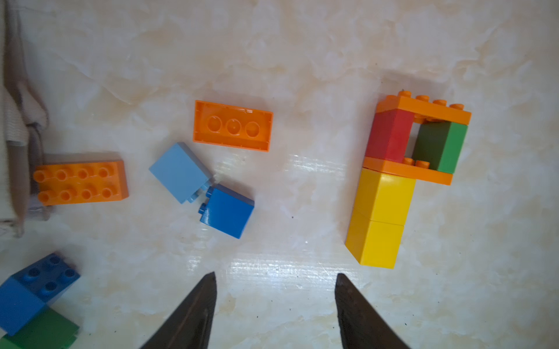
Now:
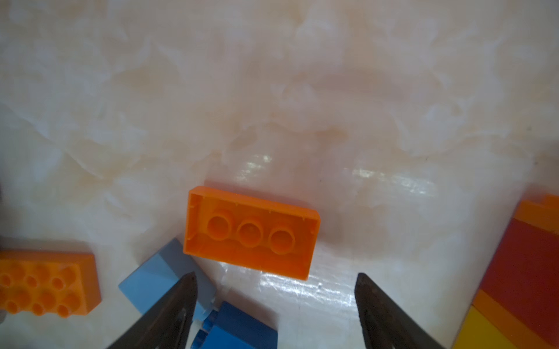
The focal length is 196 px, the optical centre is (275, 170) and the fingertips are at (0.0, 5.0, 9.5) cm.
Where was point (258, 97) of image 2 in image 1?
[233, 48]
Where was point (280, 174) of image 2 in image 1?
[249, 94]
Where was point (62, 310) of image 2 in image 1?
[106, 193]
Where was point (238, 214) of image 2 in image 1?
[226, 114]
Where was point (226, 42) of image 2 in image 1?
[212, 14]
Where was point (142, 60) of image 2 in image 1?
[159, 24]
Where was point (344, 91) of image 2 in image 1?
[282, 44]
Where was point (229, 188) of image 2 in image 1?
[218, 105]
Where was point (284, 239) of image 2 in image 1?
[254, 128]
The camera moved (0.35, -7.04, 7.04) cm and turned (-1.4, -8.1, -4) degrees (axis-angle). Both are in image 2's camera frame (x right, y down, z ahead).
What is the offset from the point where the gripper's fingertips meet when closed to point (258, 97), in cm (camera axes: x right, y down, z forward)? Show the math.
Match in image 1: (233, 48)
Lens distortion: small, but non-square pixels can throw off triangulation
Depth by eye: about 9.9 cm
Right of the camera: about -0.9 cm
Down from the camera: about -3.5 cm
From the fingertips = (right, down, depth) - fingertips = (-0.9, -3.5, 9.9) - (0.0, 5.0, 9.5) = (-0.9, -8.5, 0.4) cm
Between the fingers? no
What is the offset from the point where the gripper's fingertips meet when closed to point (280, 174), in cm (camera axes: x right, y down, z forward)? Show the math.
Match in image 1: (249, 94)
Lens distortion: small, but non-square pixels can throw off triangulation
Depth by eye: about 10.4 cm
Right of the camera = (x - centre x) * depth / focal length = (280 - 275) * 10.4 / 196 = 0.3 cm
Down from the camera = (y - centre y) * depth / focal length = (174 - 170) * 10.4 / 196 = 0.2 cm
From the fingertips = (right, down, depth) - fingertips = (0.3, 0.2, 10.4) - (0.0, 5.0, 9.5) = (0.3, -4.8, 0.9) cm
Between the fingers? no
